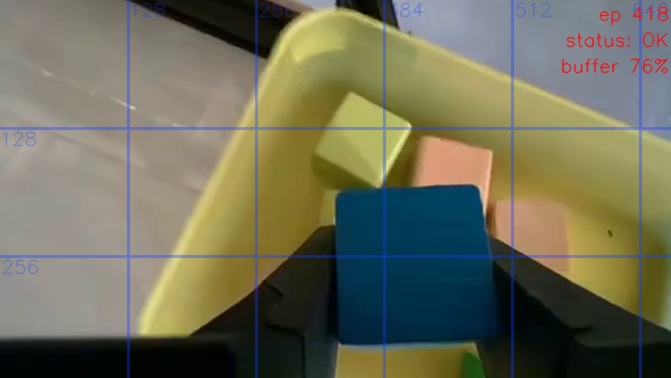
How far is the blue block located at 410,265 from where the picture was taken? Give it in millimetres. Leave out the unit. 81
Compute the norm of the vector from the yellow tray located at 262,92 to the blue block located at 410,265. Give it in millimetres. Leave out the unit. 78
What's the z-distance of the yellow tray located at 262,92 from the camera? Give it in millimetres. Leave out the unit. 134
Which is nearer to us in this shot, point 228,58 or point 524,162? point 524,162
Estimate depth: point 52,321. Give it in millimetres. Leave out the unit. 179
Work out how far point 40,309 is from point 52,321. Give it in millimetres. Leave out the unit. 7
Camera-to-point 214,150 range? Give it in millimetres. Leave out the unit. 197
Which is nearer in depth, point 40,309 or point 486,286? point 486,286
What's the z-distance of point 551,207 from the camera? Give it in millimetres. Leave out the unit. 161
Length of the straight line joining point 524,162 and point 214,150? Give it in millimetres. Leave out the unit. 134
